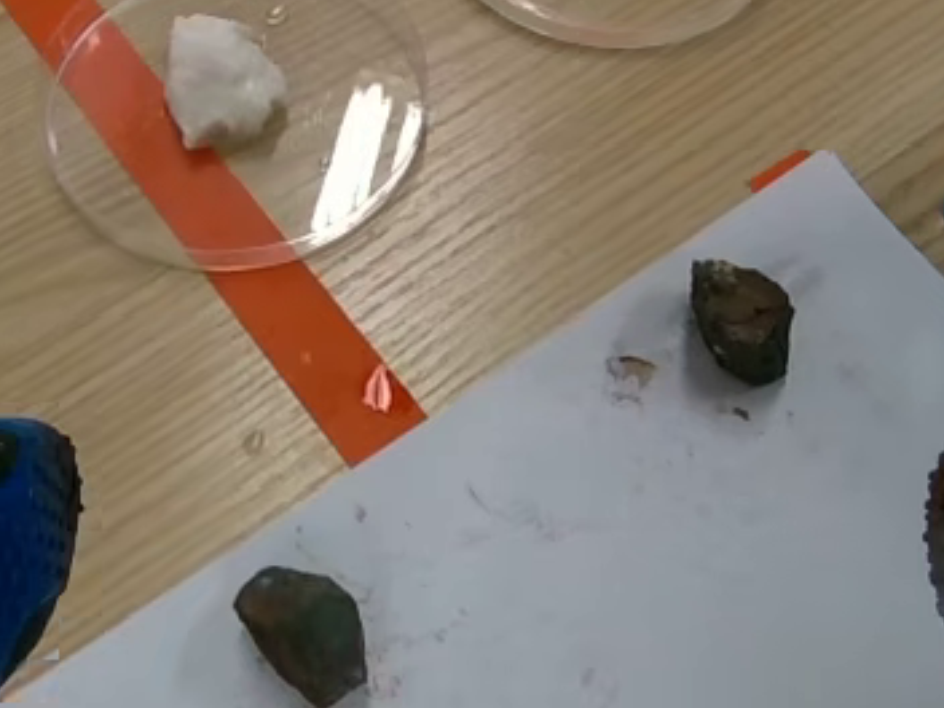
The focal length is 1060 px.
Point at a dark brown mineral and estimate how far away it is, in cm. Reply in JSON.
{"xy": [304, 620], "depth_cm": 19.1}
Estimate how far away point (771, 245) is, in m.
0.239
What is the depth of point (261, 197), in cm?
24.5
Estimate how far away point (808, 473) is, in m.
0.220
